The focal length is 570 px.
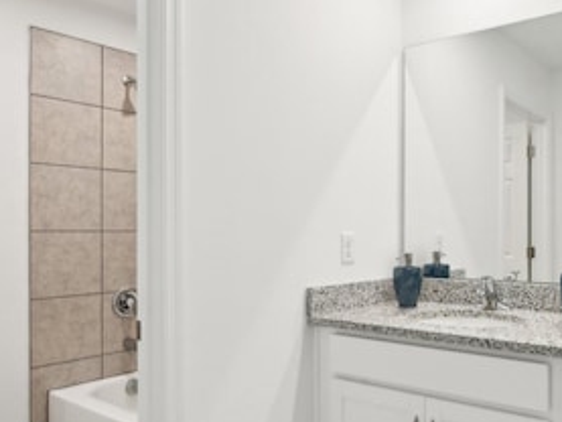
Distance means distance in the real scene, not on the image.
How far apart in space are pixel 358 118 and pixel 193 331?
41.9 inches

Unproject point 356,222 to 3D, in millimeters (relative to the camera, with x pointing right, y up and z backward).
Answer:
(311, -45, -2241)

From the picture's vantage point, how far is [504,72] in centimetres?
215

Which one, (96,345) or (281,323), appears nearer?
(281,323)

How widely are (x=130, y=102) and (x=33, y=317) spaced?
4.03 feet

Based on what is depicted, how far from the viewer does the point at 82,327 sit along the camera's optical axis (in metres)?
3.21

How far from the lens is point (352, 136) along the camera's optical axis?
225cm

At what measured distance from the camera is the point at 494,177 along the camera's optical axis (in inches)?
87.4

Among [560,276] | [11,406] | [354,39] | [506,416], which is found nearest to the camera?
[506,416]

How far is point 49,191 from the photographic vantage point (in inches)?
123

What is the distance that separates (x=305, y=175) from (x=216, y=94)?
0.44 m

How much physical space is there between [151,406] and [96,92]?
2.09 metres

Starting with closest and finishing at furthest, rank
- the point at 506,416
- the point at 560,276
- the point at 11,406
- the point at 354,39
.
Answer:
1. the point at 506,416
2. the point at 560,276
3. the point at 354,39
4. the point at 11,406

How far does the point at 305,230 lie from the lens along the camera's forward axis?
2056 mm

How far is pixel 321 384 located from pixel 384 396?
30 centimetres

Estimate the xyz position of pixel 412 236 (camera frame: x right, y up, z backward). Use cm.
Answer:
(58, -11, -240)

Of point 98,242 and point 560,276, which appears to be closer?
point 560,276

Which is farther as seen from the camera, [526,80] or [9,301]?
[9,301]

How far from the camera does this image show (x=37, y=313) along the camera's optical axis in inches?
121

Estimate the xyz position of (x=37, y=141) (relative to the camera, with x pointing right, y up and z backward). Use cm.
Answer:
(-113, 33, -310)

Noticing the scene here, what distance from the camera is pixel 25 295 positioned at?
305cm

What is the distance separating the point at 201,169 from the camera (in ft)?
5.81

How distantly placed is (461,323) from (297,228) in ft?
2.24
